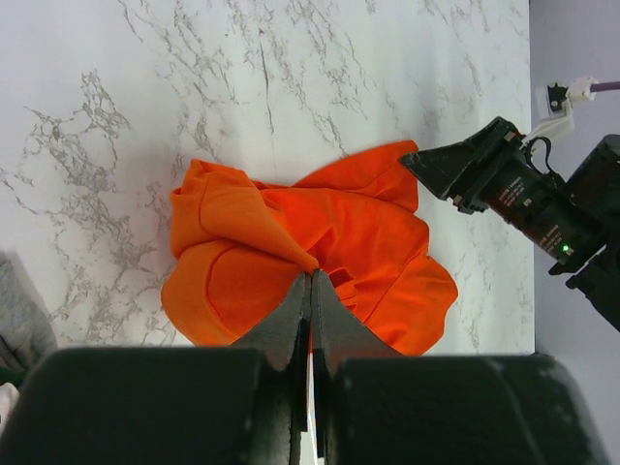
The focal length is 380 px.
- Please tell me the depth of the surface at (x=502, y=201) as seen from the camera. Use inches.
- Roughly 15.2 in
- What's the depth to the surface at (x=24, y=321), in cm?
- Roughly 26.3 cm
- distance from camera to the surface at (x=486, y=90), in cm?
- Roughly 58.0 cm
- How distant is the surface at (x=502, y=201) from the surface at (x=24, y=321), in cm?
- Roughly 42.5 cm
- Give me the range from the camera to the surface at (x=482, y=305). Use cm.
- Roughly 61.5 cm
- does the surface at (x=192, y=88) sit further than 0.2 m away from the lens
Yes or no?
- Yes
